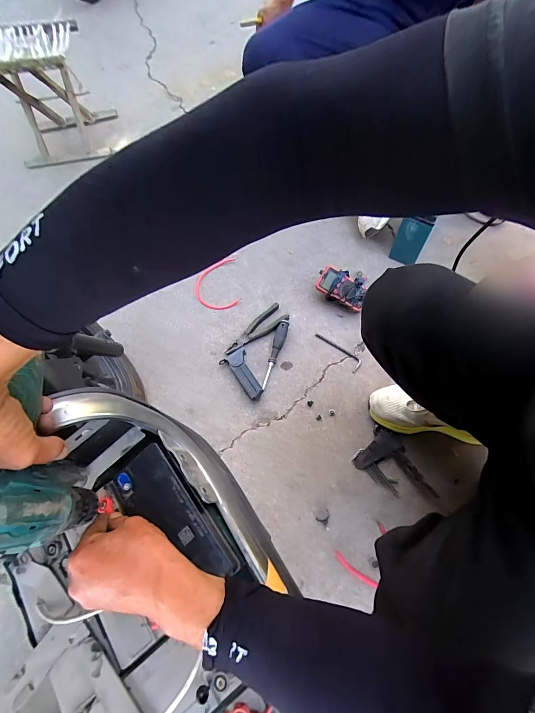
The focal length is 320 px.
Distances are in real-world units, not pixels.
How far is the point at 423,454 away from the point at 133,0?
1807mm

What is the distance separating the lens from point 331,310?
2.829 ft

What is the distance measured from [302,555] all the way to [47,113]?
1.46m

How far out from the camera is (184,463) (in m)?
0.40

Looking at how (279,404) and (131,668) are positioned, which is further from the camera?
(279,404)

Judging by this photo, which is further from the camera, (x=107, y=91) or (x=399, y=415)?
(x=107, y=91)

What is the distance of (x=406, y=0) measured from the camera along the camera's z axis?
0.69 m

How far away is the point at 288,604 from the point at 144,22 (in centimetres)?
181.4

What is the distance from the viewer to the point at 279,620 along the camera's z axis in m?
0.26

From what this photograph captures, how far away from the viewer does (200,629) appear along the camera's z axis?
0.827 ft

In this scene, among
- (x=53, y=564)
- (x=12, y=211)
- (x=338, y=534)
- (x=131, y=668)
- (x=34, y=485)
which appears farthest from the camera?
(x=12, y=211)

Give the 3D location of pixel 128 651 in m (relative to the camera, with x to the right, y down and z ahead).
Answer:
(-0.145, 0.309, 0.334)

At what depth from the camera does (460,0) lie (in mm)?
735

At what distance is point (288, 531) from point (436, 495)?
308 mm

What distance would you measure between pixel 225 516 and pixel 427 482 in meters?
0.47

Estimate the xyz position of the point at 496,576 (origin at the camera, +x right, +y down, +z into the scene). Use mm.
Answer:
(238, 228, 331)

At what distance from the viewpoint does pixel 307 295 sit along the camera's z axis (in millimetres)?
894

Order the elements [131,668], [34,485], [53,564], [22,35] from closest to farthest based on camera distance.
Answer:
[34,485] → [131,668] → [53,564] → [22,35]

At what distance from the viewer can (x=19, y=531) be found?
0.23 m

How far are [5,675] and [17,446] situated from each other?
2.353 ft

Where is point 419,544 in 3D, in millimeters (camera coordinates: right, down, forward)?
(183, 226, 384)

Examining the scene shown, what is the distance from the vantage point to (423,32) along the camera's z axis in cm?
14.6

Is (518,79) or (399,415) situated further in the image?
(399,415)
